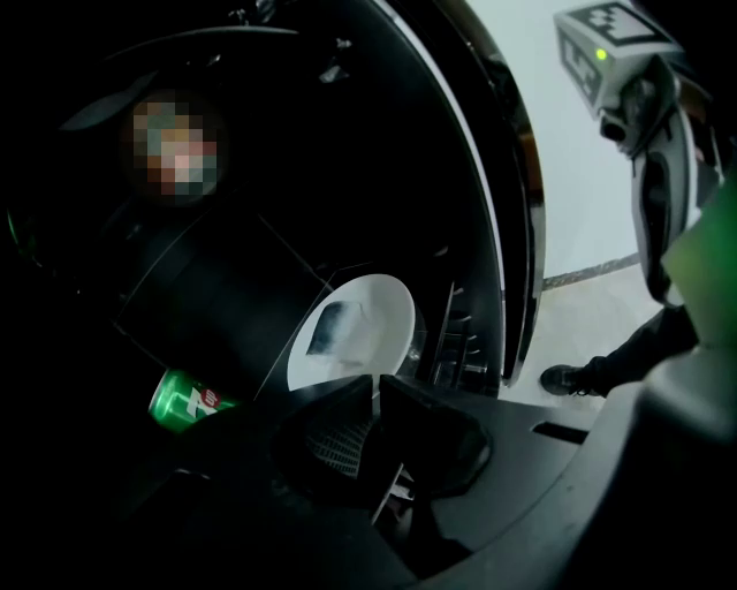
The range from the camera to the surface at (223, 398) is 4.9 inches.
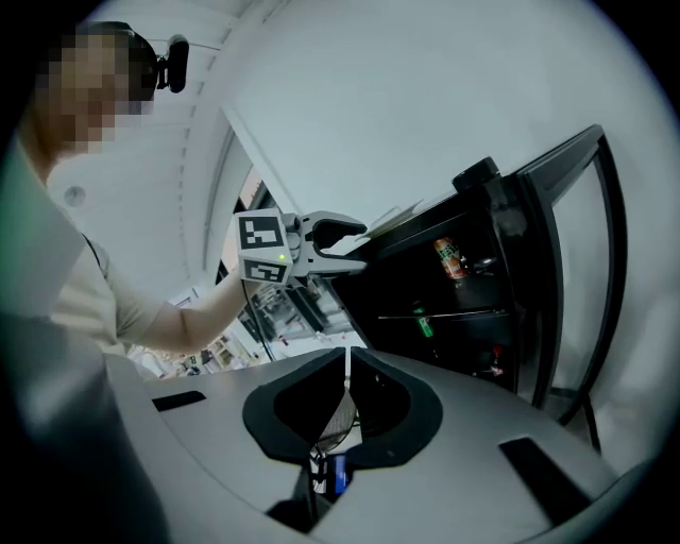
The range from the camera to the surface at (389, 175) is 19.7 inches.
